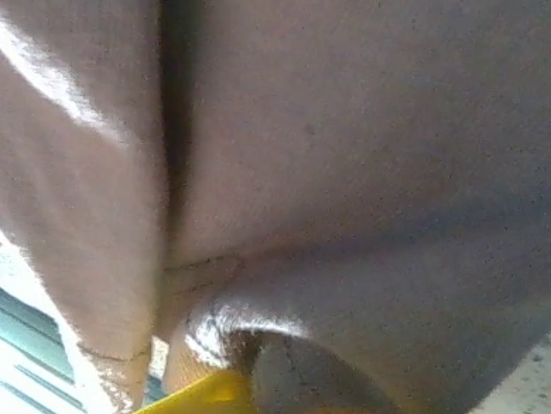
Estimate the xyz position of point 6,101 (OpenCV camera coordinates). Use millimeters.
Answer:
(-39, -15, 77)

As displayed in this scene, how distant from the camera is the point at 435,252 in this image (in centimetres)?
7.0

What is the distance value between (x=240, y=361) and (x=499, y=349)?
38 mm

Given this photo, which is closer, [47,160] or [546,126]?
[546,126]

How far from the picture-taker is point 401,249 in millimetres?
73

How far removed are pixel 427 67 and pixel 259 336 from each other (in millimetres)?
46

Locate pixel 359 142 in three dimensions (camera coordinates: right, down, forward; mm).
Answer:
(10, -8, 69)

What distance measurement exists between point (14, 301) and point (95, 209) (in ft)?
0.353

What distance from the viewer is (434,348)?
0.073m

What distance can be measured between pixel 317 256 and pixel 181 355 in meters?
0.035

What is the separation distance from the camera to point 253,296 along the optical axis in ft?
0.268

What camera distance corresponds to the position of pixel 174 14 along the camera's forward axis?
6.9 centimetres

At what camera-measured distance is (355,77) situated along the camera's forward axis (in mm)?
65

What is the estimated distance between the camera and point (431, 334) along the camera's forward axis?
0.072m

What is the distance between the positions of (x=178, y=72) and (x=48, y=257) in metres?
0.039

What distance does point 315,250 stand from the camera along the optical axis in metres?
0.080

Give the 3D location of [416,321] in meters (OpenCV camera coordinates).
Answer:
(0.018, 0.015, 0.071)

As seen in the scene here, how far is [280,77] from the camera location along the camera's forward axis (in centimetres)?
6.9

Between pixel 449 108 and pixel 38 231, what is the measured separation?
0.208 ft
